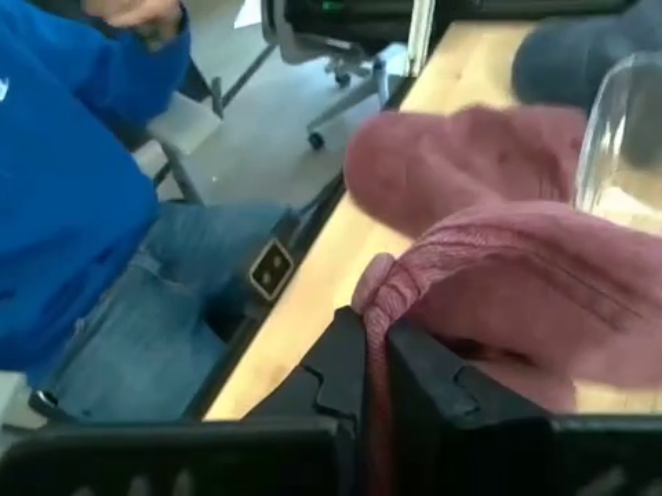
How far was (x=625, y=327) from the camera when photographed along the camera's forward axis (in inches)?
4.70

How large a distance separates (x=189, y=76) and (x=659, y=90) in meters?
2.176

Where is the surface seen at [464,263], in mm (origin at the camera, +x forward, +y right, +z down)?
(110, 33, 4)

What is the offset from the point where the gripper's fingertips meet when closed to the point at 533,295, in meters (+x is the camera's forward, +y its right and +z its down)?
(0.010, 0.044, -0.006)

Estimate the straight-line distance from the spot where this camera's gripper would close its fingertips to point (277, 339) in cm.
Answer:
30.5

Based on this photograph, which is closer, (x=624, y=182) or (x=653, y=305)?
(x=653, y=305)

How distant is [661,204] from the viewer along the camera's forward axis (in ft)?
1.185

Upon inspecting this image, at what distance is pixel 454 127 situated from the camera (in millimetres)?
407

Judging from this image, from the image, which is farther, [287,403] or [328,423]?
[287,403]

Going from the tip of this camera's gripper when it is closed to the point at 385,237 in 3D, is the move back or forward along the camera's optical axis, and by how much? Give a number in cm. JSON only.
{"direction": "forward", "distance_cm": 31.9}

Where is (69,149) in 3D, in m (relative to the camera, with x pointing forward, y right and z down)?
(0.644, -0.382, -0.144)

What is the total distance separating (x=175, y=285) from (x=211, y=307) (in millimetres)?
67

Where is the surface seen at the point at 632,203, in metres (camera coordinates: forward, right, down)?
(0.370, 0.251, -0.037)

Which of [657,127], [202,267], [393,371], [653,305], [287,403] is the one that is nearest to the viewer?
[287,403]

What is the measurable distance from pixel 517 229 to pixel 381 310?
0.141 feet

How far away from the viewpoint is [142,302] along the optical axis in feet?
2.227

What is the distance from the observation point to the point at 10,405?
21.97 inches

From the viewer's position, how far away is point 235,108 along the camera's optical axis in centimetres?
219.7

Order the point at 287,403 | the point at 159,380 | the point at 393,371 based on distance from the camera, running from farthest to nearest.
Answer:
the point at 159,380, the point at 393,371, the point at 287,403

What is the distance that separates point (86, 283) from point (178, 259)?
139mm

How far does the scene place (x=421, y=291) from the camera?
4.03 inches

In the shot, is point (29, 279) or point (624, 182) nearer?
point (624, 182)

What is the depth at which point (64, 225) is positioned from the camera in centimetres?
64.0

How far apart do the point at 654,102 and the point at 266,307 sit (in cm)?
35.8

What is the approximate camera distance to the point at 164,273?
717mm

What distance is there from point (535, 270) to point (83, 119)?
0.724 metres

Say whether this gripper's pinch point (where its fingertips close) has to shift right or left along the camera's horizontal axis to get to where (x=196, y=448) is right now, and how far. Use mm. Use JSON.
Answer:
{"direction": "left", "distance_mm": 20}
